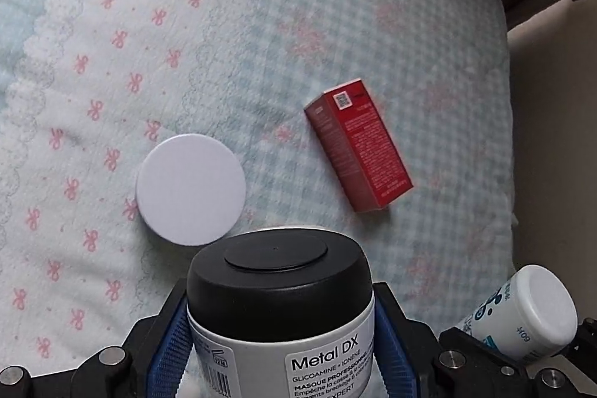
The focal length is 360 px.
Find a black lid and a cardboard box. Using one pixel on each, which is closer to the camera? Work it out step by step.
Black lid: pixel (301, 281), depth ≈ 8.4 cm
Cardboard box: pixel (344, 117), depth ≈ 28.5 cm
Depths: 8.4 < 28.5
Closer to the camera: black lid
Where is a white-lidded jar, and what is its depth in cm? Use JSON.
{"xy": [530, 318], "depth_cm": 13.3}
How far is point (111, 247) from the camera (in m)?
0.243
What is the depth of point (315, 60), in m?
0.321
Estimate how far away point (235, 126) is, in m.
0.286
